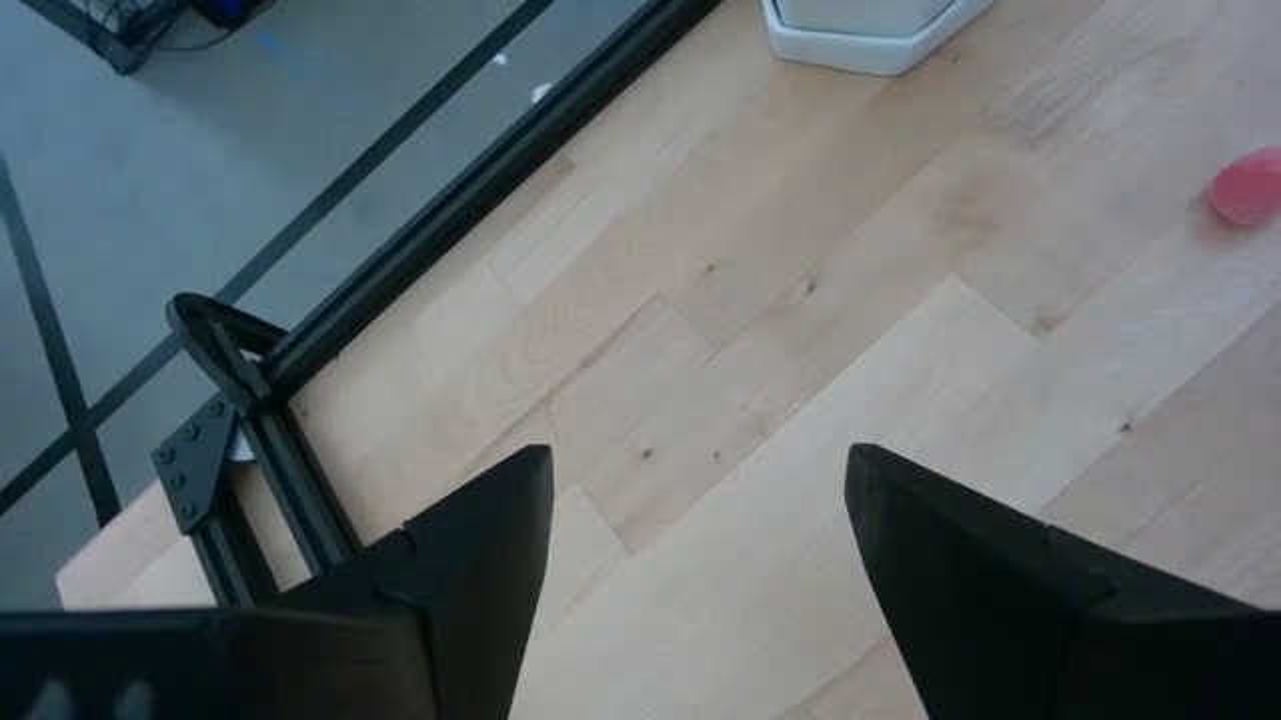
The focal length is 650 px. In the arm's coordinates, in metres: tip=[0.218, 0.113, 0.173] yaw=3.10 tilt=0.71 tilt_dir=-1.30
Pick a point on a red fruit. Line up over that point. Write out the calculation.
Red fruit: at (1247, 183)
Spot straight below the gripper: (781, 540)
Gap right in the picture ≈ 0.192 m
Gap up in the picture ≈ 0.131 m
Picture right, in the arm's axes = (cos(yaw), sin(yaw)) = (cos(3.10), sin(3.10)) = (-0.999, 0.042)
Picture up, in the arm's axes = (-sin(yaw), cos(yaw)) = (-0.042, -0.999)
Move = gap right × picture right + gap up × picture up = 0.192 × (-0.999, 0.042) + 0.131 × (-0.042, -0.999) = (-0.197, -0.123) m
Target = tip + move = (0.218, 0.113) + (-0.197, -0.123) = (0.021, -0.010) m
Length of the move = √((-0.197)² + (-0.123)²) = 0.232 m
Lined up before the move (within 0.02 m)? 0.232 ≥ 0.02, so no
